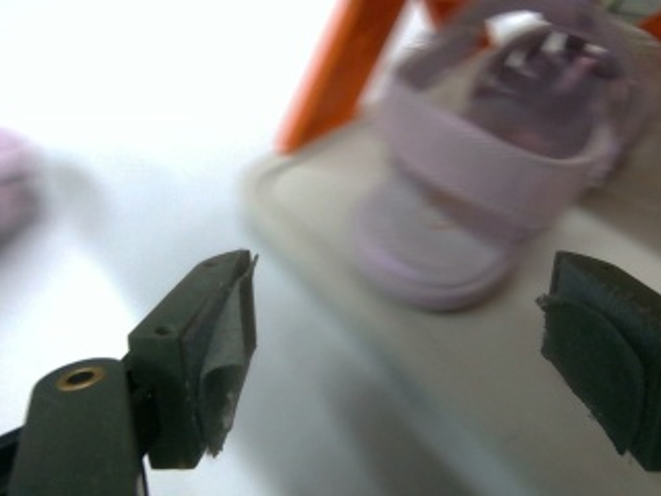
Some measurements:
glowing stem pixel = glowing stem not visible
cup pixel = not in view
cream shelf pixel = [469, 370]
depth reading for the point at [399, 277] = 14 cm
